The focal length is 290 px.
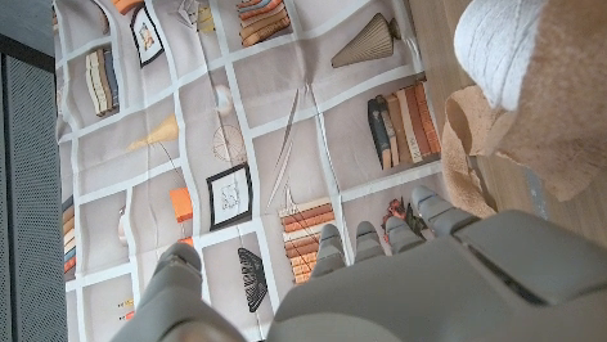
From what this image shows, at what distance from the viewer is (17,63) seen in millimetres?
1316

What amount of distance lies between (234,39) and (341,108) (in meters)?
0.265

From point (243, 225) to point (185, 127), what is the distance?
0.232 meters

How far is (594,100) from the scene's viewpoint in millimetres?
81

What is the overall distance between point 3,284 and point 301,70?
1357 mm

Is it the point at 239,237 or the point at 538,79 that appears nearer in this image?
the point at 538,79

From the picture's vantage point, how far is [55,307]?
1226 mm

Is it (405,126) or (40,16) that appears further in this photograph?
(40,16)

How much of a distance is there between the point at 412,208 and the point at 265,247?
0.278 m

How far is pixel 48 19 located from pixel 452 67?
1.590 meters

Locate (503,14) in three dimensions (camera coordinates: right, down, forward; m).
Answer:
(0.103, -0.073, 0.144)

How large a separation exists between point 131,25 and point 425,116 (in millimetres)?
699

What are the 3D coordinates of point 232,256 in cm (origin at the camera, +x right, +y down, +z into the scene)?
(-13.7, 15.5, 56.3)

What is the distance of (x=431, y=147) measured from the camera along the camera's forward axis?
1.610 ft

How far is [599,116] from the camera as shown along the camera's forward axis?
0.270 ft

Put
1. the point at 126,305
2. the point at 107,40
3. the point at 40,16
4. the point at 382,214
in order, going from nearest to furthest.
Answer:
the point at 382,214 → the point at 126,305 → the point at 107,40 → the point at 40,16

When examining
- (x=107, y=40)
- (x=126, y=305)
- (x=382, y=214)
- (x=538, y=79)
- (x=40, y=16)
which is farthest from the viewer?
(x=40, y=16)

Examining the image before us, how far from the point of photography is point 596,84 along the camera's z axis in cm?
7.9

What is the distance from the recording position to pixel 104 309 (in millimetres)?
632

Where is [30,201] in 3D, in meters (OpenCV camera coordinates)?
(-1.111, 0.118, 1.240)

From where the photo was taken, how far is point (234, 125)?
23.58 inches

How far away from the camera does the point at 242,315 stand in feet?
1.770

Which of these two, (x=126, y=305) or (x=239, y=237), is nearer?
(x=239, y=237)
